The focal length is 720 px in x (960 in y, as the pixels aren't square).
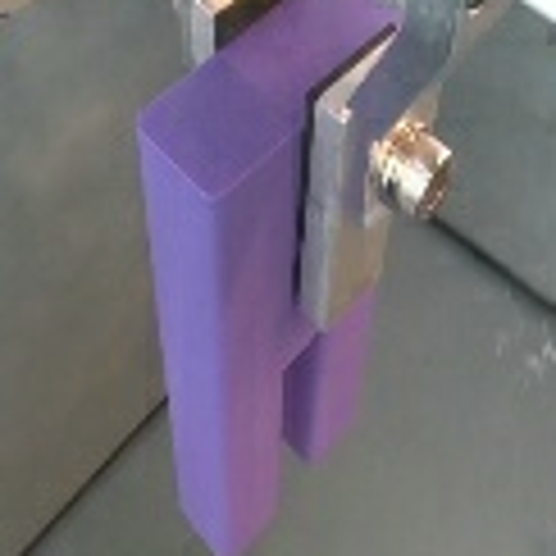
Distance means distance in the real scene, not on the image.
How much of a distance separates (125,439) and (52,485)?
2.14 inches

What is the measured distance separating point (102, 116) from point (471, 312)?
291 mm

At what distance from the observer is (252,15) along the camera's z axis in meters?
0.142

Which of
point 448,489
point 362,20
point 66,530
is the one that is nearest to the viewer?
point 362,20

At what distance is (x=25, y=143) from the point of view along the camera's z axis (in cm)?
43.7

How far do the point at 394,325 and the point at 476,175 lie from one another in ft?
0.396

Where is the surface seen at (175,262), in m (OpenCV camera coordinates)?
(-0.020, -0.002, 0.136)

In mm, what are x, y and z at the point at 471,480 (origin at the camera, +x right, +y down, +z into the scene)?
(128, 101, 472)

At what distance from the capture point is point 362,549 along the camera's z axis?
0.441m

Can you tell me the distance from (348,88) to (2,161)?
0.354 m

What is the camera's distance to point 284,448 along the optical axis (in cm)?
47.7

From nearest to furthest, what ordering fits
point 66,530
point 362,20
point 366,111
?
point 366,111, point 362,20, point 66,530

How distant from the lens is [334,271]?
141 mm

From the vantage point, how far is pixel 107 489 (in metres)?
0.455

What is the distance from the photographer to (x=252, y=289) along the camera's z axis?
138 mm

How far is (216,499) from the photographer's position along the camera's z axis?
176 mm

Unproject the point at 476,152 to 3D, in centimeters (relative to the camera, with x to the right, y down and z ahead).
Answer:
(15.7, -7.4, 58.6)

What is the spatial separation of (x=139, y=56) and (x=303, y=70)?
37.4cm

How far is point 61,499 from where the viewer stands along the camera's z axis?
17.28 inches

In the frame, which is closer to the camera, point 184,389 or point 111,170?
point 184,389

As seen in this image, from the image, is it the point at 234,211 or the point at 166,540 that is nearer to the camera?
the point at 234,211

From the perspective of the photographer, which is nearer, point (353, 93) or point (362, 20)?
point (353, 93)
